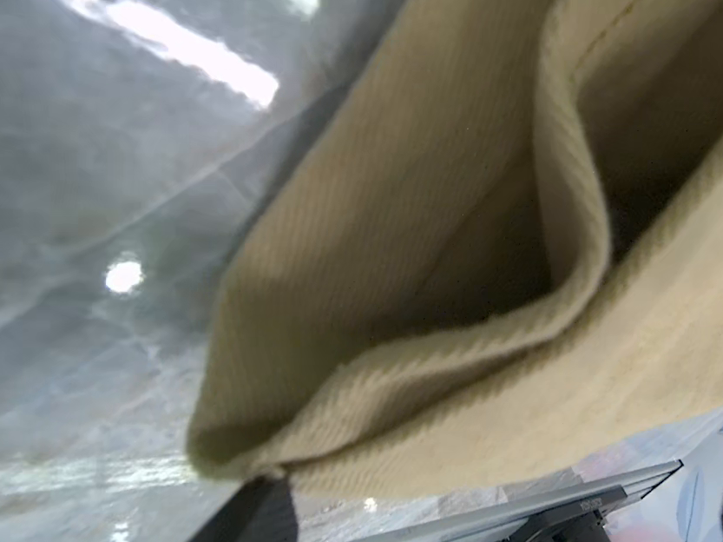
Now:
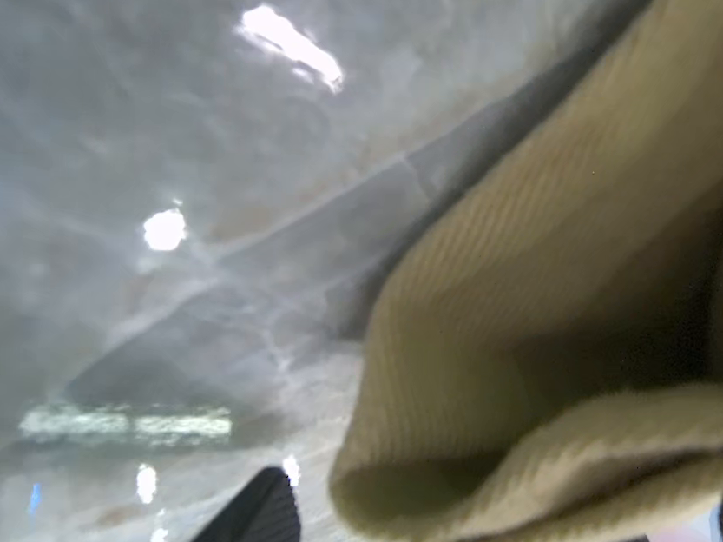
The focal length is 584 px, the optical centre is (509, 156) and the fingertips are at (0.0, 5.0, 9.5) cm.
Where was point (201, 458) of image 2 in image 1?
[92, 444]
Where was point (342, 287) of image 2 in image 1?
[189, 280]
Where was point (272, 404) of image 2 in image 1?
[151, 390]
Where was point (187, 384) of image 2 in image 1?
[61, 371]
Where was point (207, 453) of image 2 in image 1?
[96, 439]
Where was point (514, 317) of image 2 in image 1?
[349, 297]
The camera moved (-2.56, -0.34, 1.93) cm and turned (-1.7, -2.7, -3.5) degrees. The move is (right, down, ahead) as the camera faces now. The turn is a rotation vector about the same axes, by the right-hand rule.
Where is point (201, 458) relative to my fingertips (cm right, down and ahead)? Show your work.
Match in image 1: (92, 444)
Lens distortion: small
With the camera's turn undone = (92, 444) rotated by (1.7, 2.7, 3.5) degrees = (122, 390)
Shift in x = 122 - 201 = -79 px
Pixels from centre = 122 - 509 = -387 px
Depth = (focal length × move right - pixels from centre × move ahead) / shift = (584 × (-2.56) - (-387) × 1.93) / (-79) = (-1495.04 - (-746.91)) / (-79) = -748.13 / (-79) = 9.5 cm
Right of the camera ≈ -5.0 cm
Down from the camera ≈ 4.6 cm
Offset = (right, down, depth) - fingertips = (-5.0, 4.6, 9.5) - (0.0, 5.0, 9.5) = (-5.0, -0.4, 0.0) cm
Between the fingers? no
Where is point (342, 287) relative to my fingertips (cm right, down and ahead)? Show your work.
Match in image 1: (189, 280)
Lens distortion: small
With the camera's turn undone = (189, 280) rotated by (1.7, 2.7, 3.5) degrees = (219, 241)
Shift in x = 219 - 342 = -123 px
Pixels from centre = 219 - 509 = -290 px
Depth = (focal length × move right - pixels from centre × move ahead) / shift = (584 × (-2.56) - (-290) × 1.93) / (-123) = (-1495.04 - (-559.7)) / (-123) = -935.34 / (-123) = 7.6 cm
Right of the camera = (x - centre x) × depth / focal length = (342 - 509) × 7.6 / 584 = -2.2 cm
Down from the camera = (y - centre y) × depth / focal length = (287 - 156) × 7.6 / 584 = 1.7 cm
Offset = (right, down, depth) - fingertips = (-2.2, 1.7, 7.6) - (0.0, 5.0, 9.5) = (-2.2, -3.3, -1.9) cm
Between the fingers? no
